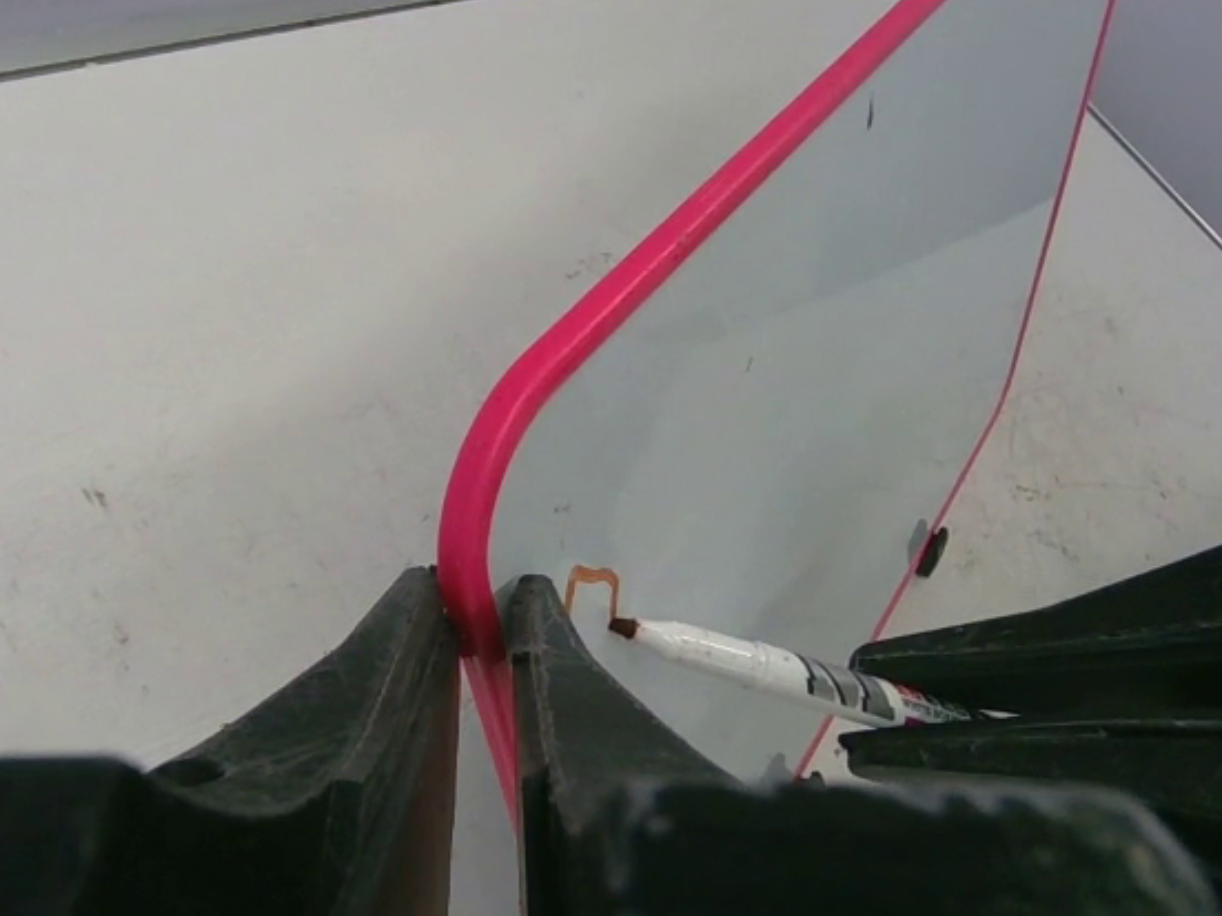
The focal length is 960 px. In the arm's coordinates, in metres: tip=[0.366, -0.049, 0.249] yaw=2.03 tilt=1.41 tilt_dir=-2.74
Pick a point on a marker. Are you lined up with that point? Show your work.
Marker: pixel (770, 670)
Going straight down, the gripper lands at: (480, 593)
Gap right in the image ≈ 0.065 m
Gap up in the image ≈ 0.003 m
Image right, in the arm's axes = (cos(yaw), sin(yaw)) = (cos(2.03), sin(2.03)) = (-0.443, 0.896)
Image up, in the arm's axes = (-sin(yaw), cos(yaw)) = (-0.896, -0.443)
Move = gap right × image right + gap up × image up = 0.065 × (-0.443, 0.896) + 0.003 × (-0.896, -0.443) = (-0.031, 0.057) m
New position = tip + move = (0.366, -0.049) + (-0.031, 0.057) = (0.335, 0.008) m
Length of the move = √((-0.031)² + 0.057²) = 0.065 m
Lined up (within 0.02 m)? 0.065 ≥ 0.02, so no
